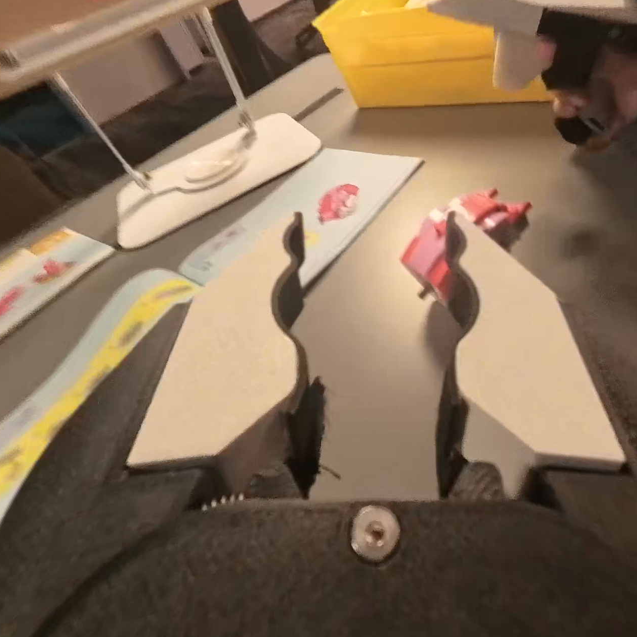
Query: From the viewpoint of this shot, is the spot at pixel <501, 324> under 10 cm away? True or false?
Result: true
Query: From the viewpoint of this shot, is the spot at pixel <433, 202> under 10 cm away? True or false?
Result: false
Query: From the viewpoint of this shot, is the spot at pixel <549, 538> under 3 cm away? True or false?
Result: false
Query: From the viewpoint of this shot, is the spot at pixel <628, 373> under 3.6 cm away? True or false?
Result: false
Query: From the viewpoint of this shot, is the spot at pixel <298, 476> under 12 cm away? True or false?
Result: false
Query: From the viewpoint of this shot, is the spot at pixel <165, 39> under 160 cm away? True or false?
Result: false
